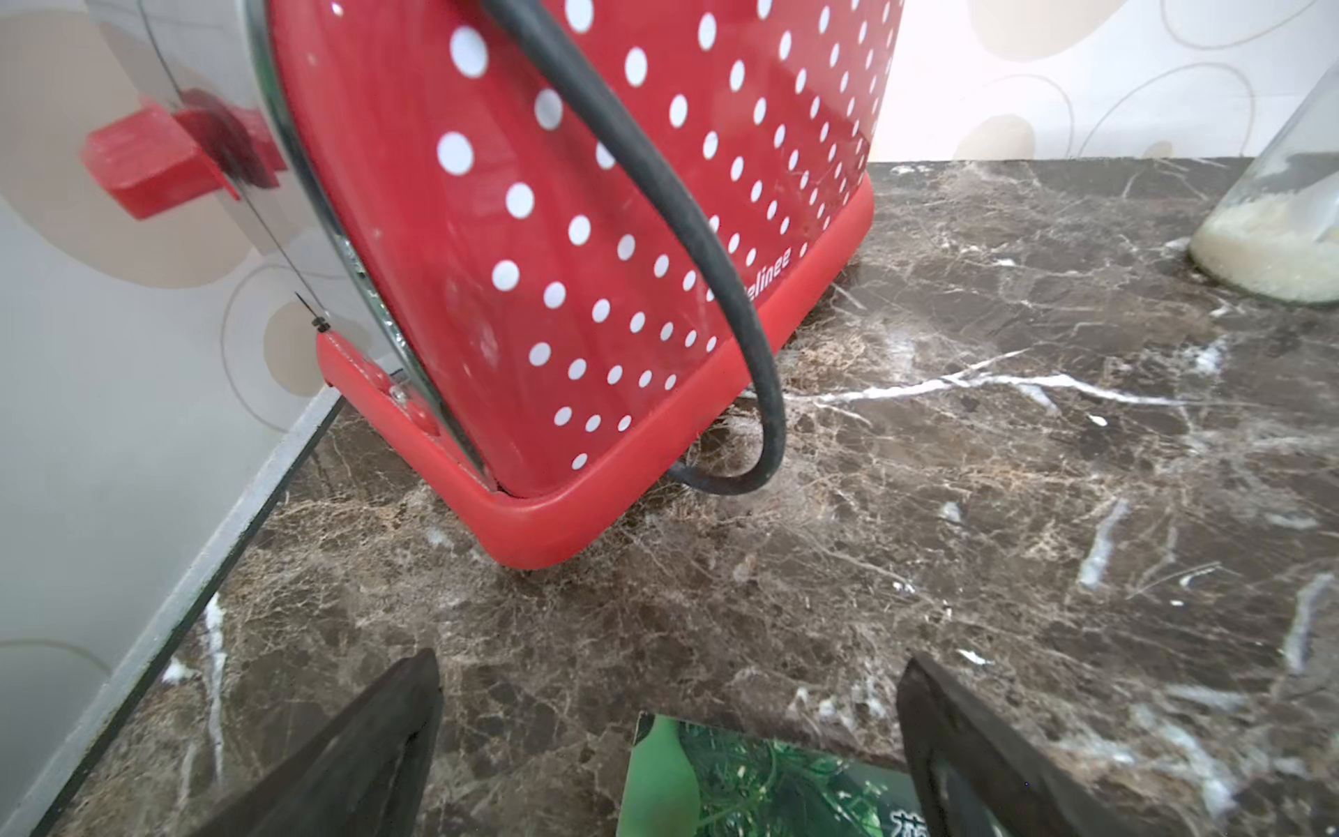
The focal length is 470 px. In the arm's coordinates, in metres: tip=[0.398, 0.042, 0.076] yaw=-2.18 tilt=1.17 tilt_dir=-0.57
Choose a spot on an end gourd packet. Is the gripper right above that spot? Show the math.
End gourd packet: at (762, 787)
Going straight down, the gripper lands at: (682, 736)
Error right in the picture ≈ 0.022 m
Error up in the picture ≈ -0.013 m
Picture right, in the arm's axes = (cos(yaw), sin(yaw)) = (cos(-2.18), sin(-2.18)) = (-0.572, -0.820)
Picture up, in the arm's axes = (-sin(yaw), cos(yaw)) = (0.820, -0.572)
Move = error right × picture right + error up × picture up = 0.022 × (-0.572, -0.820) + (-0.013) × (0.820, -0.572) = (-0.023, -0.011) m
New position = tip + move = (0.398, 0.042) + (-0.023, -0.011) = (0.375, 0.031) m
Length of the move = √((-0.023)² + (-0.011)²) = 0.025 m
Lined up (within 0.02 m)? 0.025 ≥ 0.02, so no
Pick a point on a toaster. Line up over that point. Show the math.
Toaster: at (579, 252)
Going straight down, the gripper lands at: (682, 736)
Error right in the picture ≈ -0.016 m
Error up in the picture ≈ 0.078 m
Picture right, in the arm's axes = (cos(yaw), sin(yaw)) = (cos(-2.18), sin(-2.18)) = (-0.572, -0.820)
Picture up, in the arm's axes = (-sin(yaw), cos(yaw)) = (0.820, -0.572)
Move = error right × picture right + error up × picture up = -0.016 × (-0.572, -0.820) + 0.078 × (0.820, -0.572) = (0.073, -0.031) m
New position = tip + move = (0.398, 0.042) + (0.073, -0.031) = (0.471, 0.011) m
Length of the move = √(0.073² + (-0.031)²) = 0.079 m
Lined up already (within 0.02 m)? 0.079 ≥ 0.02, so no
